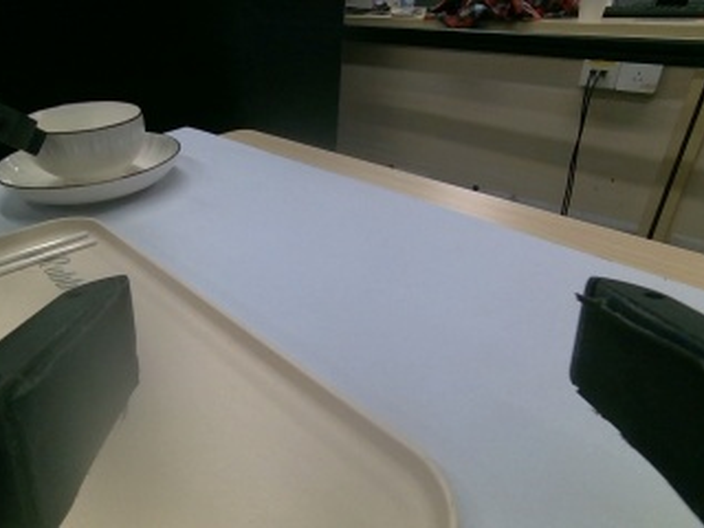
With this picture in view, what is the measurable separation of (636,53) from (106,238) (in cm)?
102.9

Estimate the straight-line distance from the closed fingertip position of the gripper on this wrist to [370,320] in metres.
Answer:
0.18

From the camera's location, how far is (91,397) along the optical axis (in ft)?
0.24

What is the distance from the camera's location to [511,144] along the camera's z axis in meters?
1.54

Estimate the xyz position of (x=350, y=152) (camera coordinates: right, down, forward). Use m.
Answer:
(-0.008, -0.454, 1.964)

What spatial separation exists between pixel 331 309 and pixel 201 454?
12.4 centimetres

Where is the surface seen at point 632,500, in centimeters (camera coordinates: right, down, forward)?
(10.9, 9.3, 19.7)

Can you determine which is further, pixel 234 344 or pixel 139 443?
pixel 234 344

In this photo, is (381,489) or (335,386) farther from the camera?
(335,386)

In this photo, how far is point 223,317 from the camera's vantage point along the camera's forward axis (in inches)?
10.62

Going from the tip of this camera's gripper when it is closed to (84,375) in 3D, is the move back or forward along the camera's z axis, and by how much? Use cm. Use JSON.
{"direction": "back", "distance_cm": 4.3}

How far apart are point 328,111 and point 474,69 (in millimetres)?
507

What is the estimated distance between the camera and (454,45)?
1308 millimetres

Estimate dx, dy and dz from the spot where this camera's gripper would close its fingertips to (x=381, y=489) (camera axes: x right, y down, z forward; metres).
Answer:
(0.013, 0.084, 0.079)

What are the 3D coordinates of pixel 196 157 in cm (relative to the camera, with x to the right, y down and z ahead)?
(-18.3, -12.6, 55.0)

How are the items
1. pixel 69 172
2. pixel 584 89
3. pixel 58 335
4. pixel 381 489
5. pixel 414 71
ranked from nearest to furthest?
pixel 58 335
pixel 381 489
pixel 69 172
pixel 584 89
pixel 414 71

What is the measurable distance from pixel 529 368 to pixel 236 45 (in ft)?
3.14

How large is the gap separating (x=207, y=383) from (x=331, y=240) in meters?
0.17

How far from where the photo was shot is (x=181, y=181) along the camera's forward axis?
48.4 centimetres

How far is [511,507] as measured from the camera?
0.632 ft

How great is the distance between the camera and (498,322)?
0.29m

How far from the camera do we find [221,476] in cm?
19.4

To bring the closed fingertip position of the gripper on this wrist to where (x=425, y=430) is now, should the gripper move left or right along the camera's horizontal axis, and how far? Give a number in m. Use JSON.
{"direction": "right", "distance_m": 0.035}

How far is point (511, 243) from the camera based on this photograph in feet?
1.24

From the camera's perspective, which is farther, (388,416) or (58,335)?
(388,416)

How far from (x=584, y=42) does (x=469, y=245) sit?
2.976 feet

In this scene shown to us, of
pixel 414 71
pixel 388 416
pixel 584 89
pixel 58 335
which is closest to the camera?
pixel 58 335
